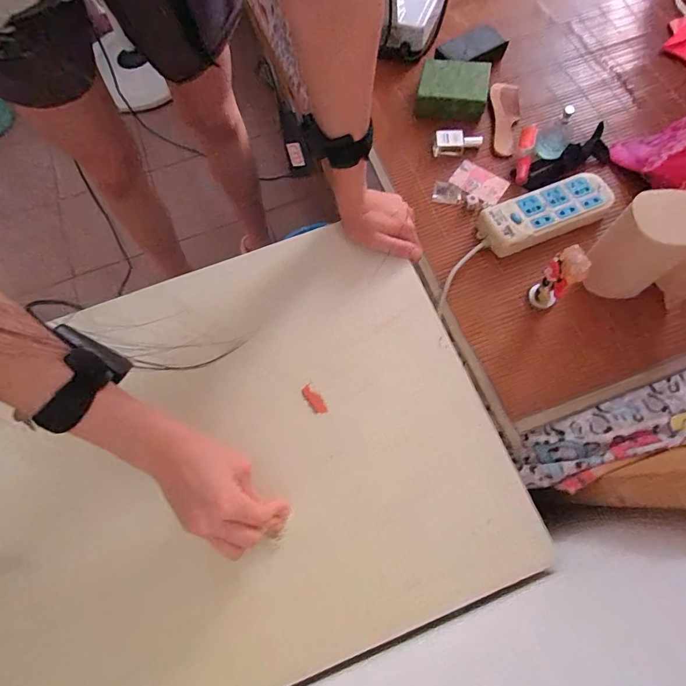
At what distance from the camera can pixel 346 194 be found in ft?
1.718

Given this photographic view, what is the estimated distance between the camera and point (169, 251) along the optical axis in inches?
40.05

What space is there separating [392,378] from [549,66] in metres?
0.727

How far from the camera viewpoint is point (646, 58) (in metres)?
0.800

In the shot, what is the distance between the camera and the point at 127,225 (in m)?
0.910

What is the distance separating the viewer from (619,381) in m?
0.566

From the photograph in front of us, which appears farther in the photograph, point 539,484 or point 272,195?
point 272,195

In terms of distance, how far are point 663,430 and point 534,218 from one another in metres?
0.335

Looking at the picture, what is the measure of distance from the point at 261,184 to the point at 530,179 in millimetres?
658

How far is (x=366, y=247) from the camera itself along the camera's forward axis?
0.538m

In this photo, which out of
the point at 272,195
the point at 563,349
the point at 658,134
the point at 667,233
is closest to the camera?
the point at 667,233

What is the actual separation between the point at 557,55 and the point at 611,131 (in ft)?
0.708

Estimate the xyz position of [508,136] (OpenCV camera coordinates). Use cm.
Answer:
(29.0, -36.3, 72.2)

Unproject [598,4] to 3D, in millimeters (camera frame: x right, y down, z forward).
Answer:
(521, -689, 837)

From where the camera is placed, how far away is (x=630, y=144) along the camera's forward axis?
2.260 feet

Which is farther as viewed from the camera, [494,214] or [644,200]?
[494,214]

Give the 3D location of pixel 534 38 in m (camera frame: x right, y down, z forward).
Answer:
(0.385, -0.612, 0.826)

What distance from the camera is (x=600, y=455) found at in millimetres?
500

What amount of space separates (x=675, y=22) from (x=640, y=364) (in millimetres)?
719

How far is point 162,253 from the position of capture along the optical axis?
100.2 centimetres

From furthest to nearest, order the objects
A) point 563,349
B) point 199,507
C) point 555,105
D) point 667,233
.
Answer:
point 555,105, point 563,349, point 667,233, point 199,507

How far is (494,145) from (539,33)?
0.329m

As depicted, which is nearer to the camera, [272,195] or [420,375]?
[420,375]
